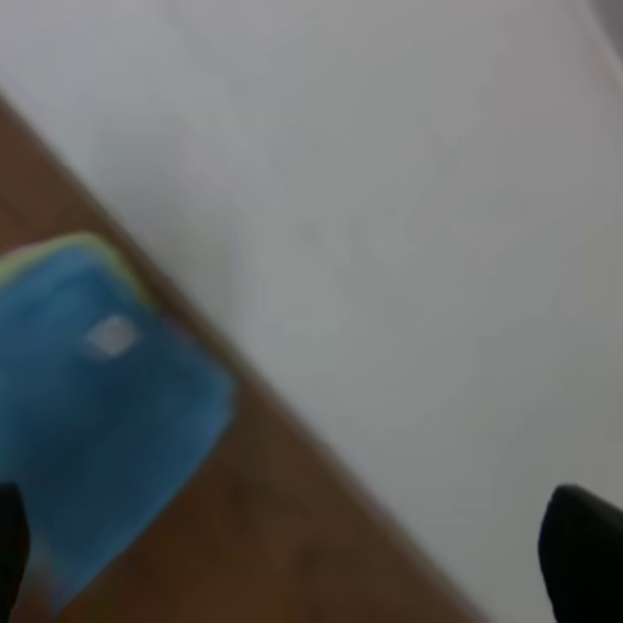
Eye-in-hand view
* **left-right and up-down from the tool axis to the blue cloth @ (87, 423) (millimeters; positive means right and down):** -108, 124
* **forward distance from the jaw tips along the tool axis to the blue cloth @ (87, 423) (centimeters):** 18.8
